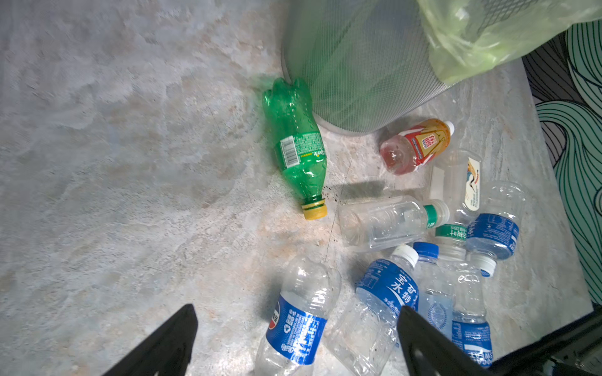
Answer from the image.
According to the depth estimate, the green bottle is 24.5 centimetres from the camera.
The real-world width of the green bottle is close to 5.7 centimetres.
